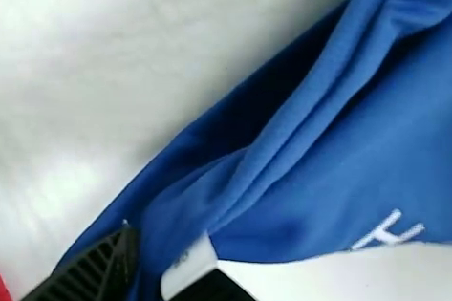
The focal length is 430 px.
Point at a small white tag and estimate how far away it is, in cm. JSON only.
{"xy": [199, 260], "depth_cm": 10.7}
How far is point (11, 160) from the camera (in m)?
0.173
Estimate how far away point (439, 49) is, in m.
0.141
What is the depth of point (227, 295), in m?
0.101
